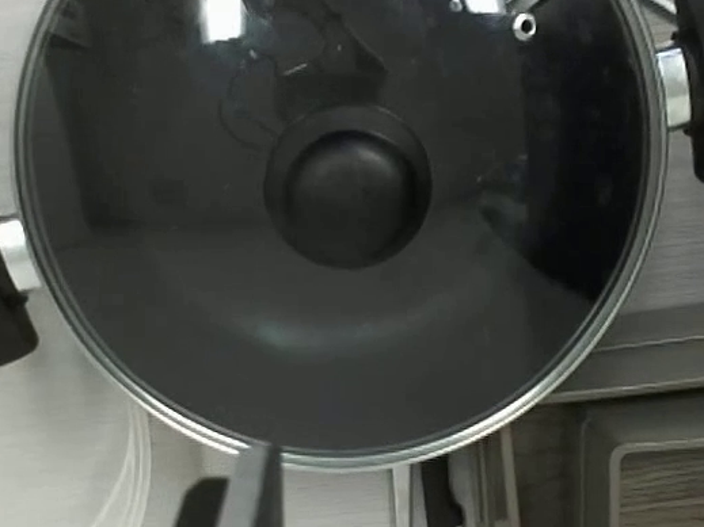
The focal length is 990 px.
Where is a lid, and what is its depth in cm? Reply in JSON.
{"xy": [341, 144], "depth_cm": 33.4}
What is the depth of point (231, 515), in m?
0.134
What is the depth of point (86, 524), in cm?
52.9
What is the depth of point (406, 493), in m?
0.545
